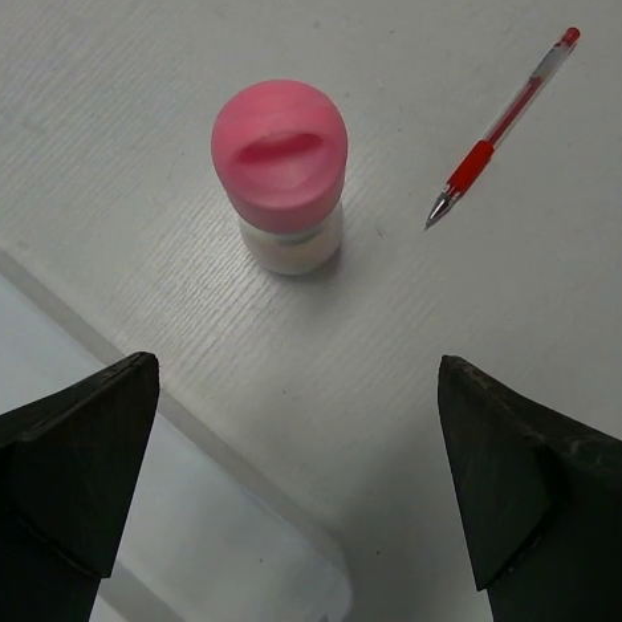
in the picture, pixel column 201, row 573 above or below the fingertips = below
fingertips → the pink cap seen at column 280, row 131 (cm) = 6.7
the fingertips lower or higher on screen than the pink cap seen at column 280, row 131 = lower
